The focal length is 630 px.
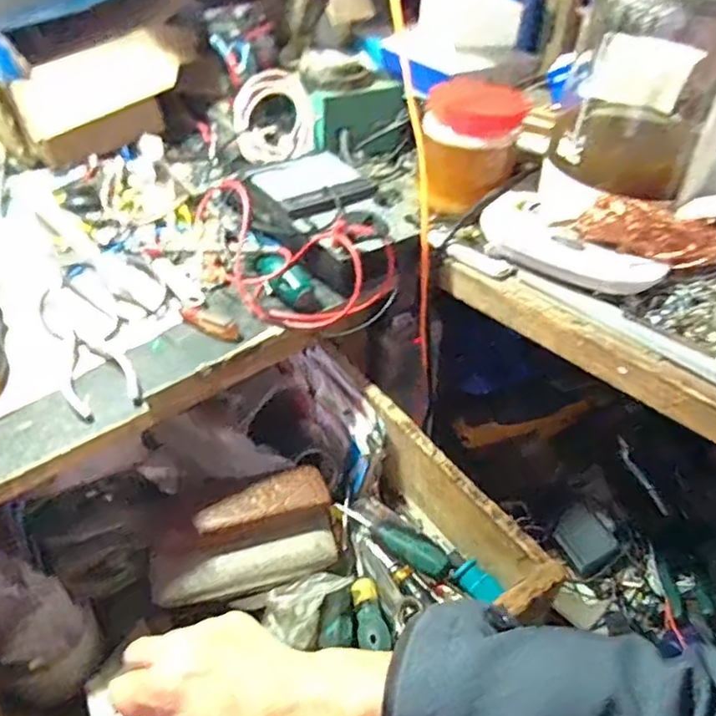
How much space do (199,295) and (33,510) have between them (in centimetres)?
22.8

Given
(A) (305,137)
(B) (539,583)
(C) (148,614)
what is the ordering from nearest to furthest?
(B) (539,583) → (C) (148,614) → (A) (305,137)

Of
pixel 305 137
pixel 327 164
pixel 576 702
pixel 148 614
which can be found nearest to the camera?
pixel 576 702

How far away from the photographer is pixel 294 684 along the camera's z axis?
36.8cm

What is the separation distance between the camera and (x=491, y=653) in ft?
1.221

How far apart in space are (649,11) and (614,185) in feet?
0.442

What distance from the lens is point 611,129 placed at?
0.550m

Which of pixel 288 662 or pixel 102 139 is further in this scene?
pixel 102 139

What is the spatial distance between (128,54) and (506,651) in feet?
2.216

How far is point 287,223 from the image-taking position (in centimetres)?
58.0

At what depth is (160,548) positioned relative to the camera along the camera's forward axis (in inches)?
20.33

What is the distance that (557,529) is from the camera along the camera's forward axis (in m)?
0.794

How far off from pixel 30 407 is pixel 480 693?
36.2cm

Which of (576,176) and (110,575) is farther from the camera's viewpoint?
(576,176)

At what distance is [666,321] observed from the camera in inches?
20.25

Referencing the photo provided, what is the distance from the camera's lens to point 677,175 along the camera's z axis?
551 mm

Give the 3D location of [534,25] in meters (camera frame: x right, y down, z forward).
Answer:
(0.267, -0.499, 0.991)

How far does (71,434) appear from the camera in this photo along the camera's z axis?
0.441 metres

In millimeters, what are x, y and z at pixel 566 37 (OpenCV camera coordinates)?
(330, -505, 1037)

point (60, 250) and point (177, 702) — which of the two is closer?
point (177, 702)

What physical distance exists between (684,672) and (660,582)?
445 millimetres

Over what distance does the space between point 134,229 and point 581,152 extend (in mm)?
416

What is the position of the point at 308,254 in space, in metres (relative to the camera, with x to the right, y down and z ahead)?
(-0.044, -0.091, 0.572)
